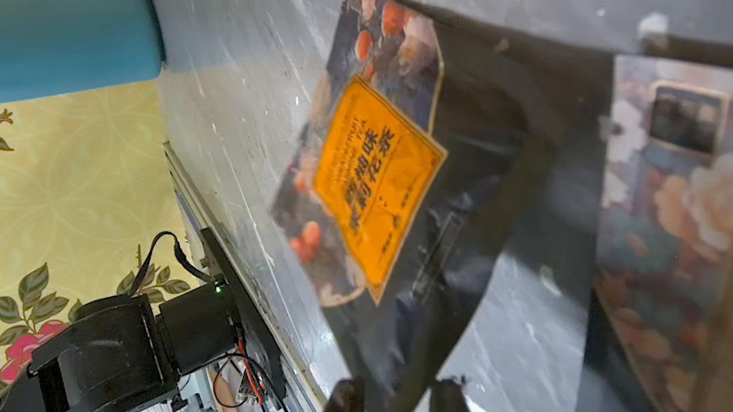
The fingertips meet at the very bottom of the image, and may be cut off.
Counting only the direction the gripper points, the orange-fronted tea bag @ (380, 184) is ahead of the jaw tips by 20 mm.
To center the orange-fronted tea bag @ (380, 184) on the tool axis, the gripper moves 2 mm to the left and 37 mm up.
